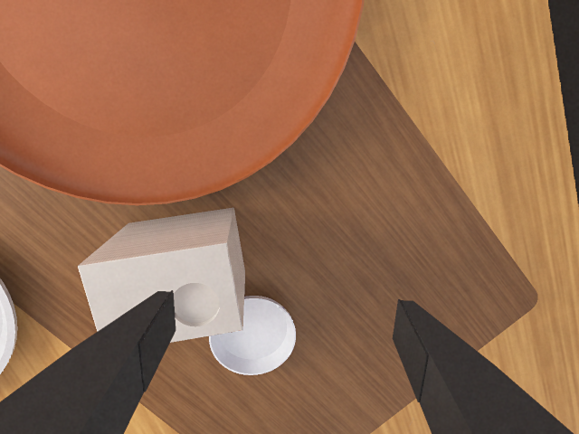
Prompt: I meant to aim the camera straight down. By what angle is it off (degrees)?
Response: 16

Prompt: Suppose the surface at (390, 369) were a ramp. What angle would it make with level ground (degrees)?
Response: 0

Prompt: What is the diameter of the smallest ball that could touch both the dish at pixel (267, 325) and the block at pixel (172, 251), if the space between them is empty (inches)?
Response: 0.5

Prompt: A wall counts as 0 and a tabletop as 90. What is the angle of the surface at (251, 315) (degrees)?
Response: 90

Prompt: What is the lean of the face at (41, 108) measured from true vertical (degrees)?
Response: 76

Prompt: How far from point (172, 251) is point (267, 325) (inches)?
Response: 4.8

